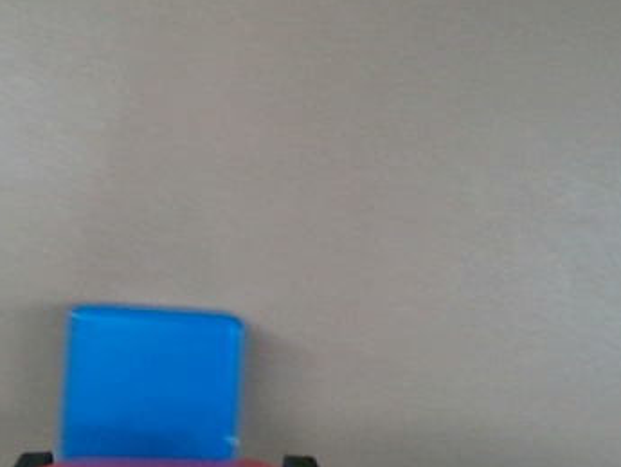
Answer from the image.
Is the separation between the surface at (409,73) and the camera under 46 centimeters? Yes.
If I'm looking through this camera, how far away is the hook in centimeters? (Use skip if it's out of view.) skip
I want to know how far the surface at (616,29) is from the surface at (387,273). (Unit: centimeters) About 12.6 centimeters.
